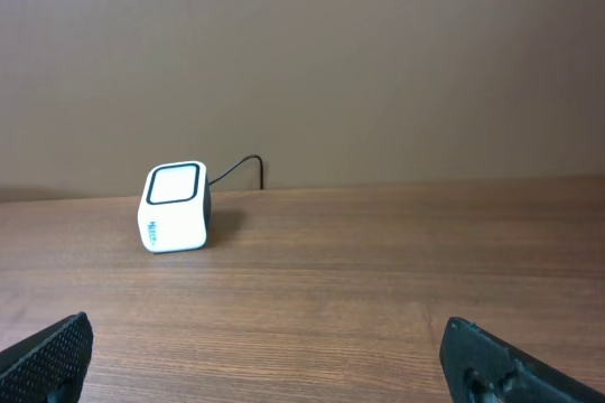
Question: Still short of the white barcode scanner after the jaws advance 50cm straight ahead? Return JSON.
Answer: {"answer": false}

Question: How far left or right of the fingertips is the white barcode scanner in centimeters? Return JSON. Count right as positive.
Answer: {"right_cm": -12.4}

